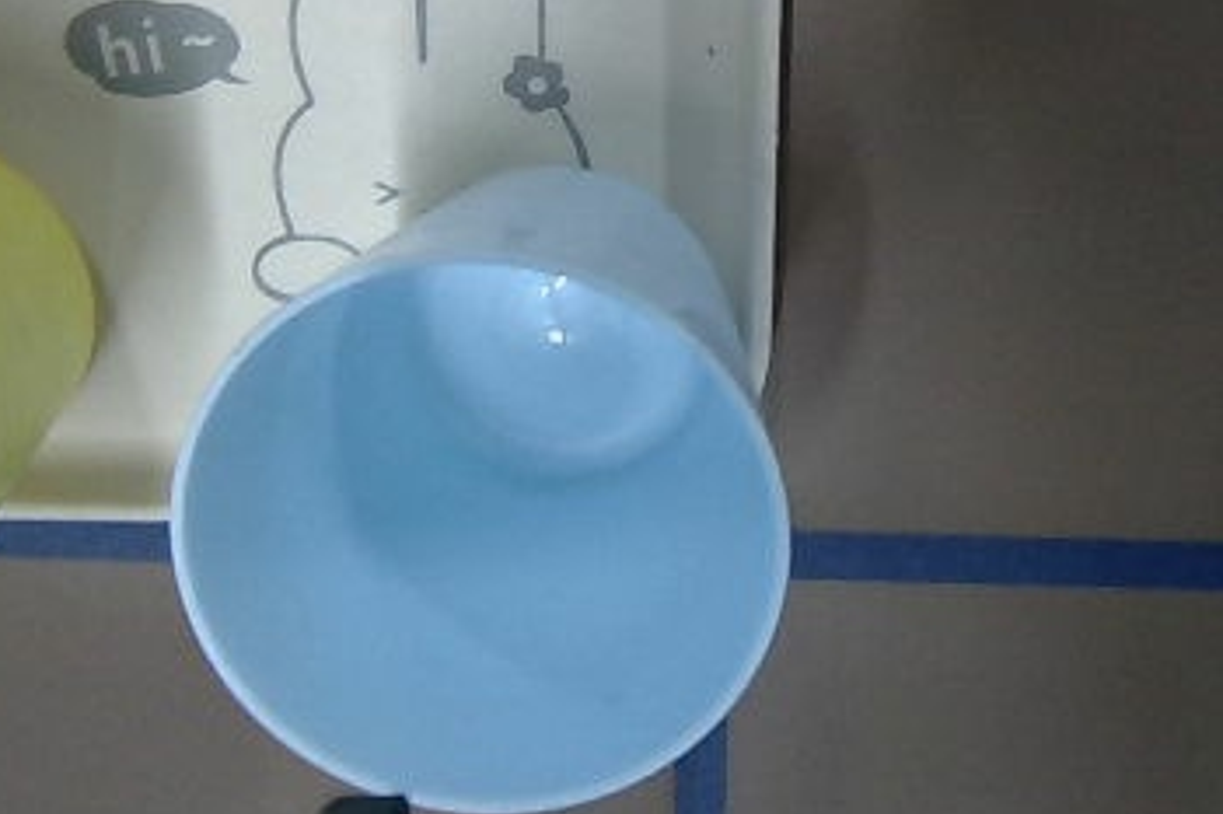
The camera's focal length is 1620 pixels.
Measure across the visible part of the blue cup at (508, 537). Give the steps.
Actual span ≈ 7.5 cm
Edge pixels: (336, 269), (657, 769)
Span in pixels = √((657 - 336)² + (769 - 269)²) = 594 px
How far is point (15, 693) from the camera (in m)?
0.30
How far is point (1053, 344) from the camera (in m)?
0.28
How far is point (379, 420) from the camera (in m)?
0.26
